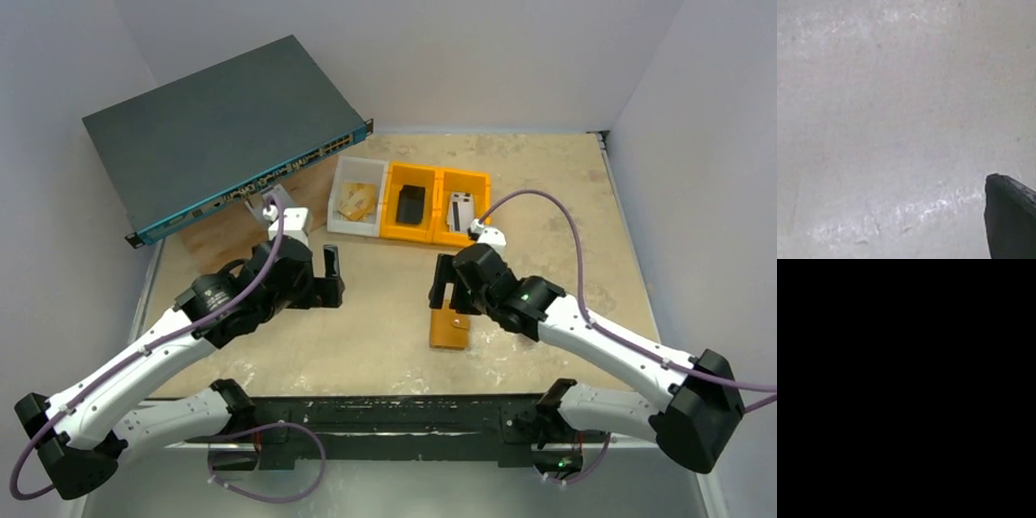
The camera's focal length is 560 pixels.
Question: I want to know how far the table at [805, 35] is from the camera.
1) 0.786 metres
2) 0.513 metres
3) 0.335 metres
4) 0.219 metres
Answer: 3

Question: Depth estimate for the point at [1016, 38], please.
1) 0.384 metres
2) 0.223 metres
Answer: 1

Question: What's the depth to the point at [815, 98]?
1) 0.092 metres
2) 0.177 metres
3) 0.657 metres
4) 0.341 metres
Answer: 4

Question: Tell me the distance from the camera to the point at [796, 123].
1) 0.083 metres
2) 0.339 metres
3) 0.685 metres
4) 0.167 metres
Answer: 2

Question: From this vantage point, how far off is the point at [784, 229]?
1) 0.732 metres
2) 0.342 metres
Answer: 2

